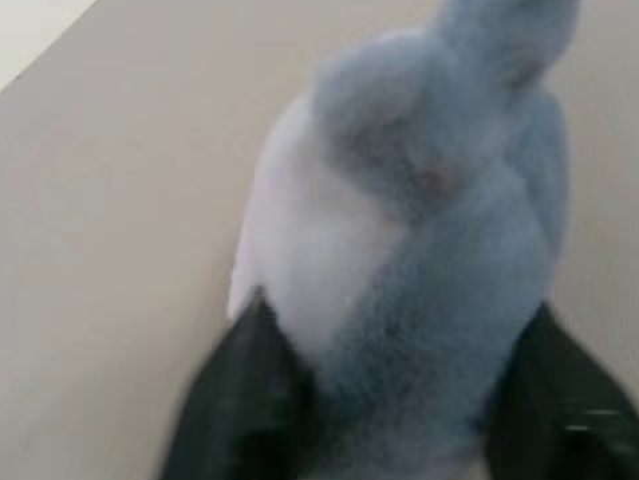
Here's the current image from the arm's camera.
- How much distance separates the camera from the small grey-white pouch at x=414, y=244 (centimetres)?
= 6.7
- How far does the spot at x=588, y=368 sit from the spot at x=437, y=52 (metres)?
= 0.045
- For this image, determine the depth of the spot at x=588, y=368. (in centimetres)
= 6.8
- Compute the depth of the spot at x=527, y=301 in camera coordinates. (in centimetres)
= 7.1
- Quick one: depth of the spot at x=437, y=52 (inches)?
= 2.6
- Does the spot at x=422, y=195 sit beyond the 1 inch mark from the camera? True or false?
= true
